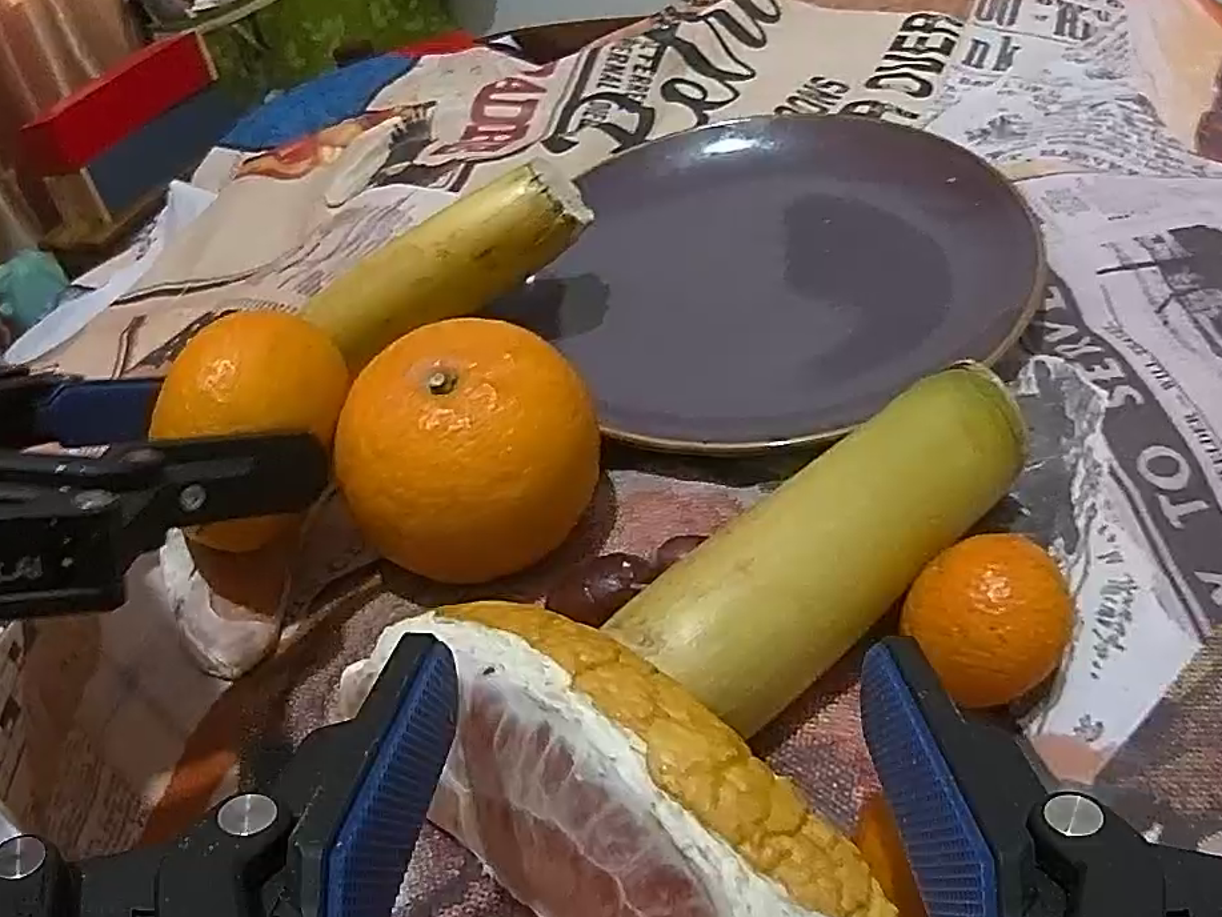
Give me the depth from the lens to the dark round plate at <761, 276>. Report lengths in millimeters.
285 mm
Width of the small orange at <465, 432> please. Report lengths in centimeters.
6.2 cm
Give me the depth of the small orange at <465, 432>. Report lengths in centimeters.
17.8 cm
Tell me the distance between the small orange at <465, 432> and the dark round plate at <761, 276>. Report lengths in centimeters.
14.5 cm
